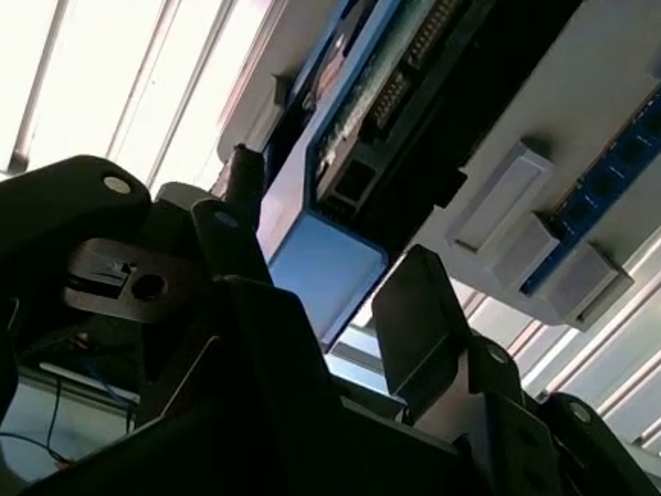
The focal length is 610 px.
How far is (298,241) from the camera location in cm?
12.7

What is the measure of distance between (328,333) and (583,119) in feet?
0.630

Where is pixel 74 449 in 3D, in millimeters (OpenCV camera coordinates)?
(-576, 453, 1300)

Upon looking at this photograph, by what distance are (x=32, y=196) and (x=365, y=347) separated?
0.266 m

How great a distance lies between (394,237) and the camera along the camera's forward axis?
13.0 centimetres

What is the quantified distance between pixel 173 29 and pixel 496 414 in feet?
0.708

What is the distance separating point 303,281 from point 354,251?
0.043 ft

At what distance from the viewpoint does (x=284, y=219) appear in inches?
5.40

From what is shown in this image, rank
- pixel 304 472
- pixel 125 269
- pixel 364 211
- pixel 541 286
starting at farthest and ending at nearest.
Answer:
pixel 541 286, pixel 364 211, pixel 125 269, pixel 304 472

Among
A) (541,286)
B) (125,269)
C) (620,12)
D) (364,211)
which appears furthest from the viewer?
(541,286)

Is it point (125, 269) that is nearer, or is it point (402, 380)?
point (125, 269)

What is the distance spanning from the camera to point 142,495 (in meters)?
0.064

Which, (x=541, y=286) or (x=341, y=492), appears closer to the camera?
(x=341, y=492)

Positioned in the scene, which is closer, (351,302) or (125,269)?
(125,269)

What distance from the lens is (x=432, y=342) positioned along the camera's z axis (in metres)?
0.135

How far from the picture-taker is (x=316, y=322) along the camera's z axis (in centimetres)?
13.6

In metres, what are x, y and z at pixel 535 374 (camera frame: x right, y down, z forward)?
(0.118, 0.074, 0.357)

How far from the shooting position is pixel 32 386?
1.222m

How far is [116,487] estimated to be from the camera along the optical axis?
2.48 inches

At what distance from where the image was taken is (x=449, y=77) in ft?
0.378

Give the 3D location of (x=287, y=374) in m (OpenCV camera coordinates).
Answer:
(-0.006, 0.017, 0.081)

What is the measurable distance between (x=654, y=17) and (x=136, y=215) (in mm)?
240

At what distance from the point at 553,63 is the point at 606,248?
99mm
